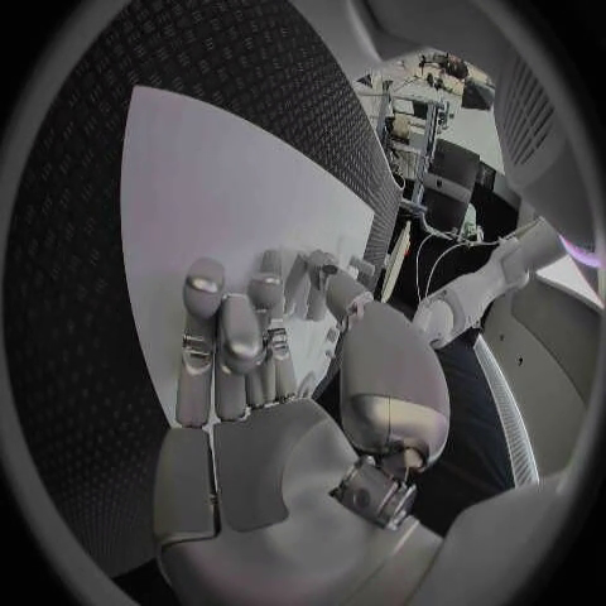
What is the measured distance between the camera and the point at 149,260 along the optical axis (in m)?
0.065

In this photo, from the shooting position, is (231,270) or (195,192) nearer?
(195,192)

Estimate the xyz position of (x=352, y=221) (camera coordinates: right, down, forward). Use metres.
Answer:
(0.081, -0.098, 0.236)

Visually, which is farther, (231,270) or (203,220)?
(231,270)

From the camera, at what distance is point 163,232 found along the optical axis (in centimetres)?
6.6

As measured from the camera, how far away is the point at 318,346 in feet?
1.037

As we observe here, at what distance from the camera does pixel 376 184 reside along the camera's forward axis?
11.31 inches

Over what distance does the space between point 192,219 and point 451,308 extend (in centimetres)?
49.6

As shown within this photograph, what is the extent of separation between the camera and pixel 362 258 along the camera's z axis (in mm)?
362

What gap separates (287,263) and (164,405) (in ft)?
0.464

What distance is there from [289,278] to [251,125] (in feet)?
0.362

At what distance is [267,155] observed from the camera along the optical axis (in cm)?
9.6

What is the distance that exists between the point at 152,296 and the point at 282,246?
10.1cm

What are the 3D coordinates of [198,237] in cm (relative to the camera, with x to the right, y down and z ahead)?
(-5.6, -2.9, 8.3)

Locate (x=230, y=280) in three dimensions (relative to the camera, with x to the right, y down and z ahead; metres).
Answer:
(-0.047, -0.012, 0.111)

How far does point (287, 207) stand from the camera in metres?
0.127

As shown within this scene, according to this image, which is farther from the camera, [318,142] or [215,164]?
[318,142]

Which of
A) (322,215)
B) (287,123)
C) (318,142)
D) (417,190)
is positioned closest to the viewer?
(287,123)

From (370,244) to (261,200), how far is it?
13.56 inches

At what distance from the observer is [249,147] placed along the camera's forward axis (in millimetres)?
84

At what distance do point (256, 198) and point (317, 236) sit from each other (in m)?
0.086

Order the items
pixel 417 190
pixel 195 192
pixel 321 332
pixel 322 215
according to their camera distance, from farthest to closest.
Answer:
pixel 417 190, pixel 321 332, pixel 322 215, pixel 195 192

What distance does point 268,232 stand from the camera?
0.122 meters
